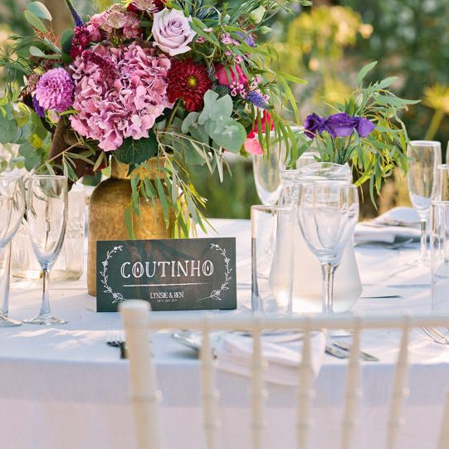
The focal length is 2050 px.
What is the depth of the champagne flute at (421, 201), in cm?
345.9
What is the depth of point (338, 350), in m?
2.803
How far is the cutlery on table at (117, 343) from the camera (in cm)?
285.0
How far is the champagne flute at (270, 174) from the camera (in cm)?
350.2
